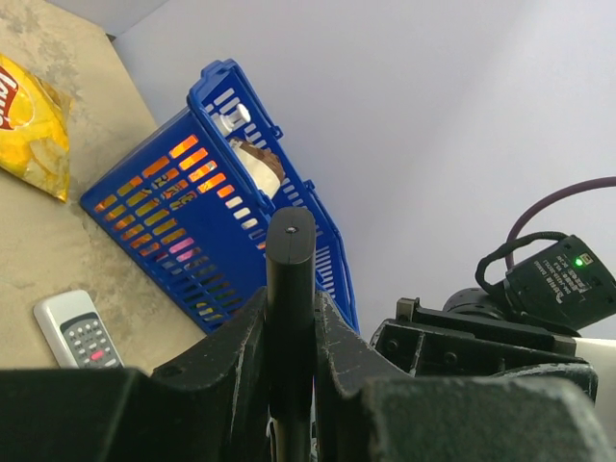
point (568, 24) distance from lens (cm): 63.0
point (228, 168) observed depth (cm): 40.2
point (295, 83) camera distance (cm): 72.0
